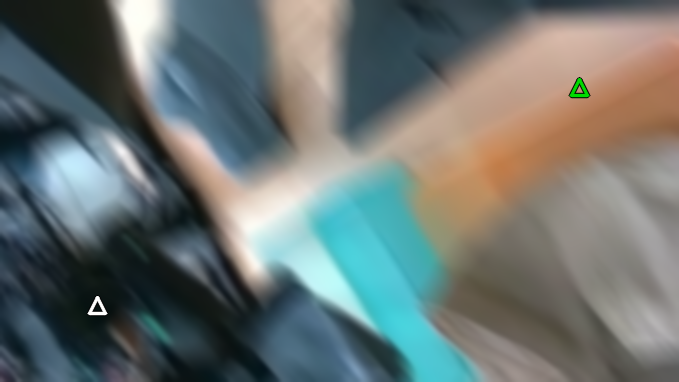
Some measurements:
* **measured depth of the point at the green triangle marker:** 328 mm
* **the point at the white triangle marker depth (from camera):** 369 mm
